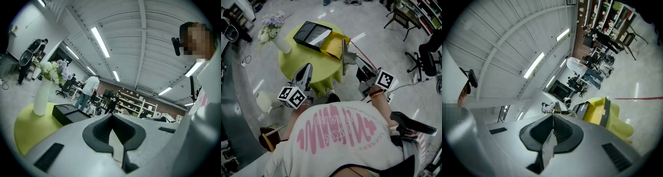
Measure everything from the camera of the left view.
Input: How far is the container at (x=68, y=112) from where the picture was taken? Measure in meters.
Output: 0.310 meters
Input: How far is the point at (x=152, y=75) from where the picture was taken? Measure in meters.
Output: 2.289 meters
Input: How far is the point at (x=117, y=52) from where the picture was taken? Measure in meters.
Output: 2.112 meters
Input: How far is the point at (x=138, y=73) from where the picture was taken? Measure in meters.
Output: 2.487 meters
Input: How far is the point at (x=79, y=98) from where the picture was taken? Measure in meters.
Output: 1.896 meters
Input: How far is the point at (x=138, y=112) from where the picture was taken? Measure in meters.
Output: 3.319 meters
